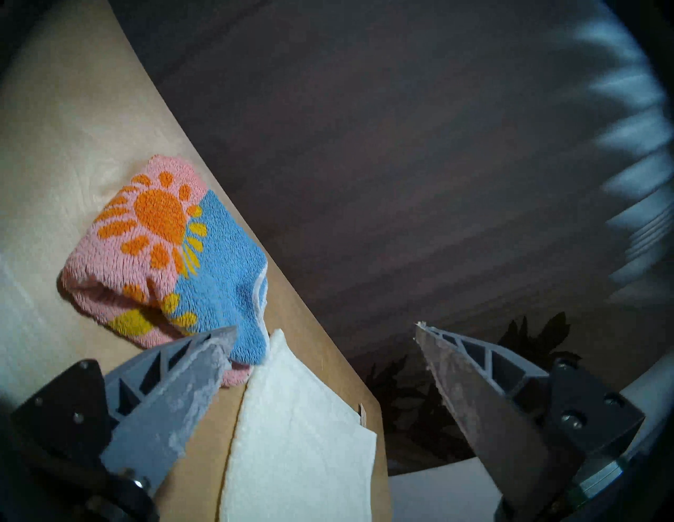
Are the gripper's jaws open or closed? Open
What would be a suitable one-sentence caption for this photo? A robot gripper hovers near a colorful sun-patterned towel and a plain white cloth on a wooden surface.
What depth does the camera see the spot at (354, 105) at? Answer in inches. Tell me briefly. The camera sees the spot at (354, 105) at a depth of 30.2 inches.
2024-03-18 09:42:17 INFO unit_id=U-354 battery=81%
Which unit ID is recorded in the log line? The log line records the unit ID as U-354.
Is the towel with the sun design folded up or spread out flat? Folded up
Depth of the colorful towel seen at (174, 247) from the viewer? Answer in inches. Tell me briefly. The distance from the camera to the colorful towel seen at (174, 247) is 6.8 inches.
